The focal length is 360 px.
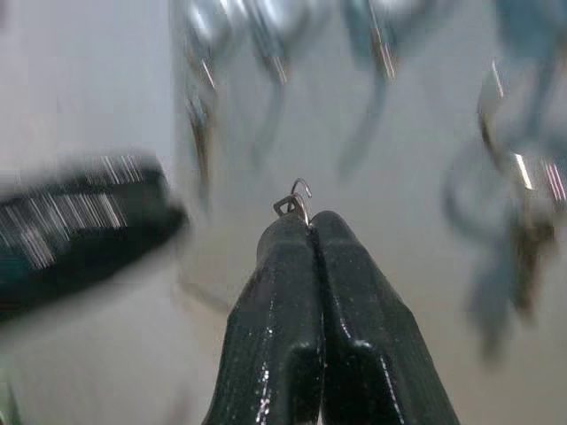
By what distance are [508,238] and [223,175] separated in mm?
150

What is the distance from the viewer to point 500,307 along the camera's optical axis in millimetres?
127

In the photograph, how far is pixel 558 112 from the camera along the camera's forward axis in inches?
4.26

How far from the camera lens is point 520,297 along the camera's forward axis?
0.121m

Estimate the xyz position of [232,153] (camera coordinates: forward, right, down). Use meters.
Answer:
(0.207, -0.029, -0.032)

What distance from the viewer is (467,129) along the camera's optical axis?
12.5 cm

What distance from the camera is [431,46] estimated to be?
0.128m

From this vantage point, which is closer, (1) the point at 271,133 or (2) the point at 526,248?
(2) the point at 526,248

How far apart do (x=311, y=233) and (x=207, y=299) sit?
18.9cm

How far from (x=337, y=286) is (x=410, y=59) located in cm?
10.5

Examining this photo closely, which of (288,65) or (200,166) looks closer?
(288,65)

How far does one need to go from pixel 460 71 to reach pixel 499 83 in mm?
13

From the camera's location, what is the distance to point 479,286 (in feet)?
0.427

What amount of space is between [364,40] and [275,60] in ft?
0.160

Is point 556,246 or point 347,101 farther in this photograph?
point 347,101

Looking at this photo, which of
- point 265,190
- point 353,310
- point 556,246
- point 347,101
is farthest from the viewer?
point 265,190

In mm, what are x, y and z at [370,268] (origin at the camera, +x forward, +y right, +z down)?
(71, 17, 12)

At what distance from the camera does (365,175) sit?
6.06 inches

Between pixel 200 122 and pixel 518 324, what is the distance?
189 millimetres

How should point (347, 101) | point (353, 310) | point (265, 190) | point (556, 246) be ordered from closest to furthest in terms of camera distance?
point (353, 310)
point (556, 246)
point (347, 101)
point (265, 190)

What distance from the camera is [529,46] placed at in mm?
111

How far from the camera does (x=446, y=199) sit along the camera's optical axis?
0.134 metres

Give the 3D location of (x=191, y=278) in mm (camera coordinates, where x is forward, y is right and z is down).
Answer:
(265, -68, 52)
